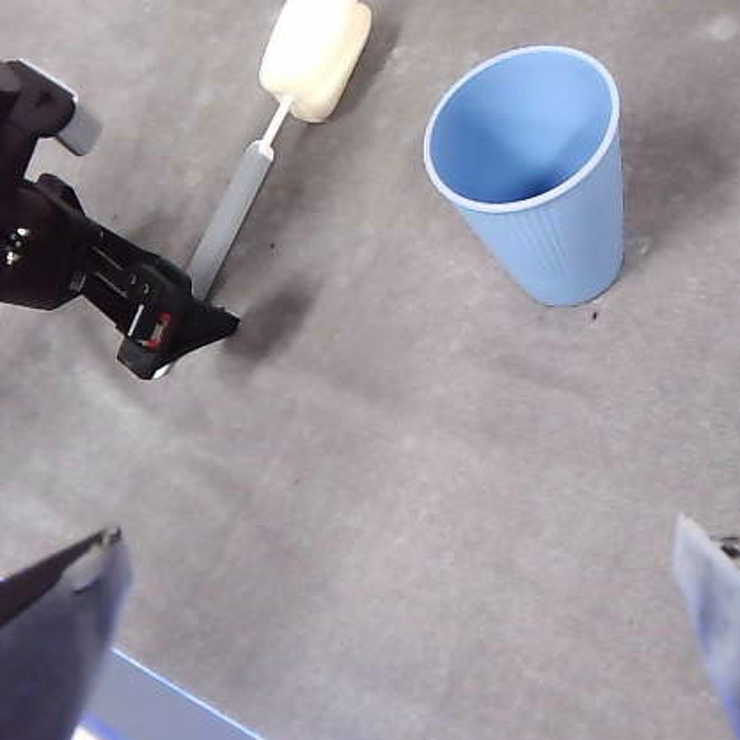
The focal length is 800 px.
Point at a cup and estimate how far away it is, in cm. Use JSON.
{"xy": [522, 135], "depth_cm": 37.9}
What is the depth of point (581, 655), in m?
0.35
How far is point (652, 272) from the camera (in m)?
0.40
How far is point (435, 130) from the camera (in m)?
0.34
